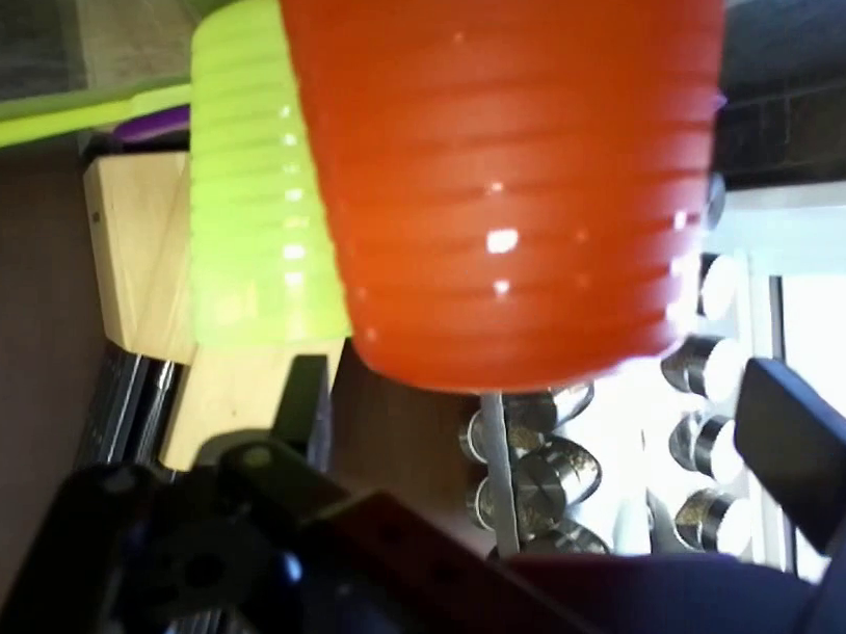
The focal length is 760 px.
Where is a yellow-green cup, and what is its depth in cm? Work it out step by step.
Position in the image: (266, 288)
Edges: (208, 17), (275, 342)
Apparent size = √((275 - 208)² + (342 - 17)²) = 332 px
Actual size ≈ 8.5 cm
Depth = focal length × actual size / apparent size = 760 × 8.5 / 332 = 19.5 cm
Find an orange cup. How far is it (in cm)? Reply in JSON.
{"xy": [506, 42], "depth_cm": 9.8}
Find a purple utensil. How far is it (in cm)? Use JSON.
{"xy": [164, 122], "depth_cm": 33.1}
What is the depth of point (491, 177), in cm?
10.3
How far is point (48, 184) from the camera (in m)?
0.519
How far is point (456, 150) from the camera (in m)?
0.103
